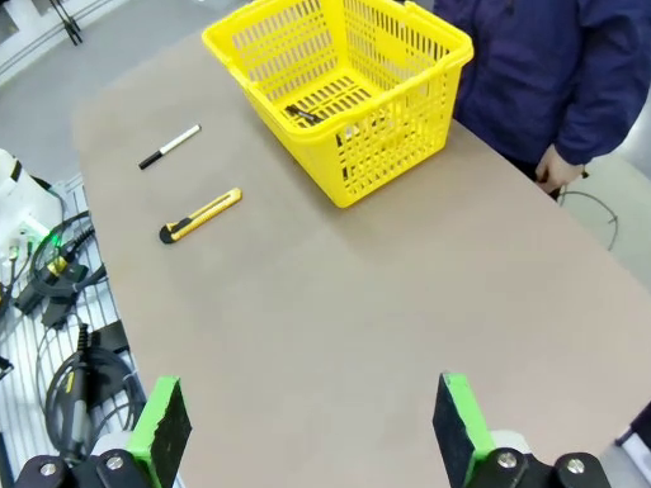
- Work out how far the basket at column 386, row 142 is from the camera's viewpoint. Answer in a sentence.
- The basket at column 386, row 142 lies at roughly 0.563 meters from the camera.
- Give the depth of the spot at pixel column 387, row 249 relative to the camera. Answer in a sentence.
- The depth at the spot at pixel column 387, row 249 is 0.601 meters.
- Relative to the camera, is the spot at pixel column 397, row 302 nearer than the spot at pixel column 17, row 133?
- Yes.
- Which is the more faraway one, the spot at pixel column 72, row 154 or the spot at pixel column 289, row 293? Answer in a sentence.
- In terms of distance to the camera, between the spot at pixel column 72, row 154 and the spot at pixel column 289, row 293 the larger belongs to the spot at pixel column 72, row 154.
